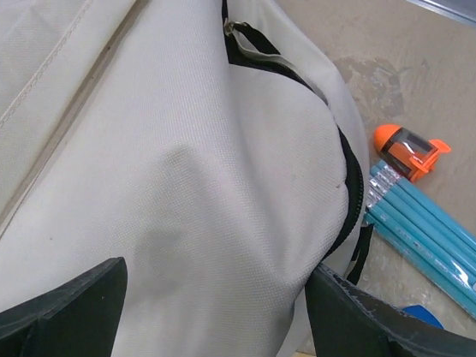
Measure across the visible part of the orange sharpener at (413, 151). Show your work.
True size: about 4.6 cm
Opposite edges: (384, 125), (433, 169)
Apparent size = sqrt((433 - 384)^2 + (169 - 125)^2) = 66 px
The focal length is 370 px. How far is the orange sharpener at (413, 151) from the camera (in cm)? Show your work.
Depth = focal length * true size / apparent size = 370 * 4.6 / 66 = 25.8 cm
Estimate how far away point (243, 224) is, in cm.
13.9
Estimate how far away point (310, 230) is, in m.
0.143
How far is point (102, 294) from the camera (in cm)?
12.0
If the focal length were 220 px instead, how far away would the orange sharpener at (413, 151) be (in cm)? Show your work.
Depth = focal length * true size / apparent size = 220 * 4.6 / 66 = 15.3 cm
